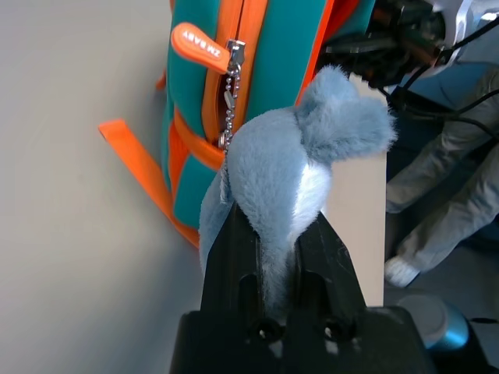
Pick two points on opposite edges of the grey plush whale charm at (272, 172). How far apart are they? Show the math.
Actual span ~ 3.6 cm
Opposite edges: (230, 145), (324, 205)
Span in pixels = sqrt((324 - 230)**2 + (205 - 145)**2) = 112 px
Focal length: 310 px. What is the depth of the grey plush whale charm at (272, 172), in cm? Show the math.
Depth = focal length * actual span / span in pixels = 310 * 3.6 / 112 = 10.0 cm
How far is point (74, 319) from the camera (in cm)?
18.9
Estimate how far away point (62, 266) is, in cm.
20.5
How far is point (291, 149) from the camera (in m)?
0.094
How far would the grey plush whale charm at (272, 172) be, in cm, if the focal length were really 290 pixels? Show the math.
Depth = focal length * actual span / span in pixels = 290 * 3.6 / 112 = 9.3 cm
